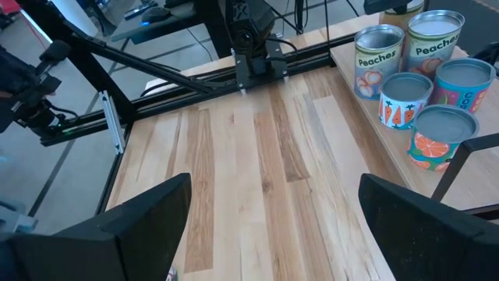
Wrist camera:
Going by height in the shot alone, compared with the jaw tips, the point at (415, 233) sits lower.
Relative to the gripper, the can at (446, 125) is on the right.
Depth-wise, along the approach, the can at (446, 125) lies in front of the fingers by 19.9 cm.
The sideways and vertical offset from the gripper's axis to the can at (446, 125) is 22.5 cm right and 3.2 cm down.
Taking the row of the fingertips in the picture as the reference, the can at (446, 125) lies above it.
